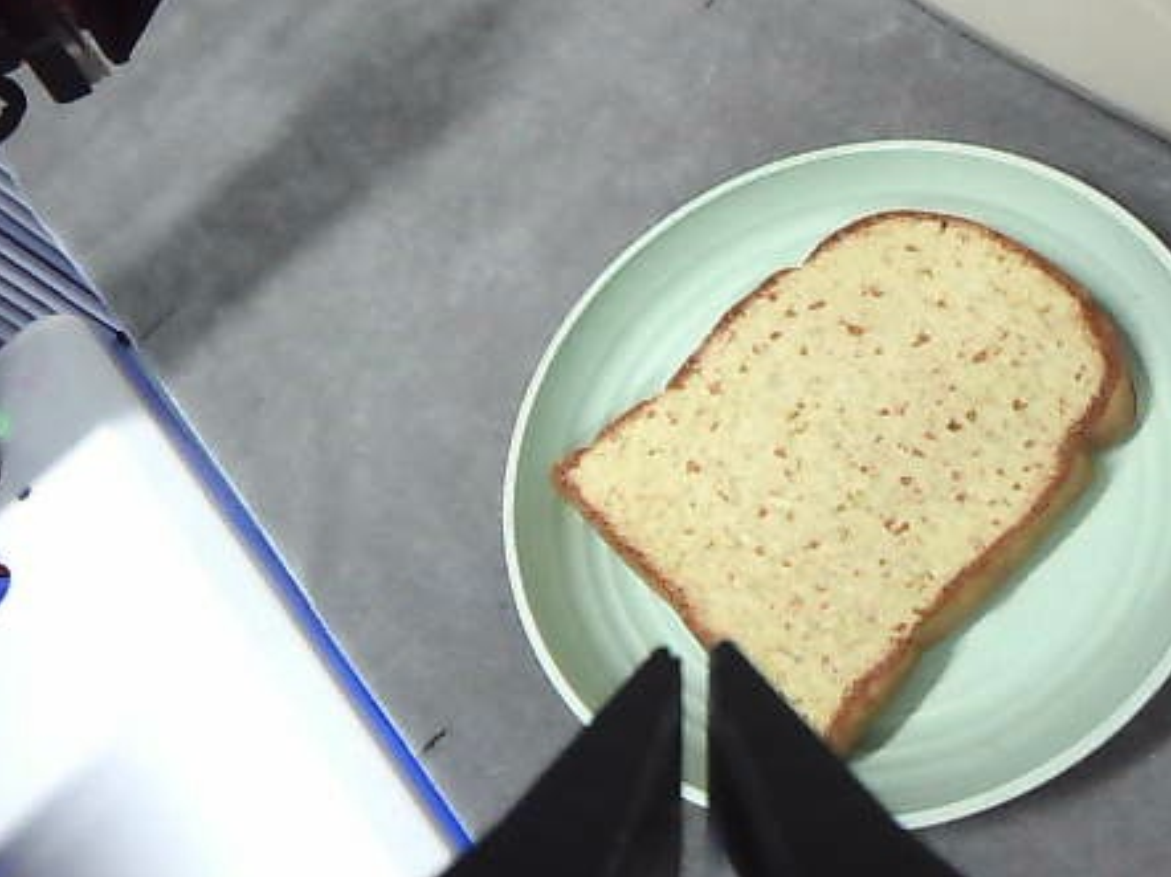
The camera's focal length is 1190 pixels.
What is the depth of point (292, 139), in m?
0.501
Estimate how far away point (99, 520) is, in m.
0.437
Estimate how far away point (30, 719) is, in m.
0.407
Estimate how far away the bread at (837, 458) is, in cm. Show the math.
Actual size ≈ 13.8 cm
Edge pixels: (687, 624), (1028, 250)
Size in the image = √((1028 - 687)² + (624 - 250)²) = 506 px
Distance from the camera = focal length × actual size / size in the image = 1190 × 13.8 / 506 = 32.5 cm
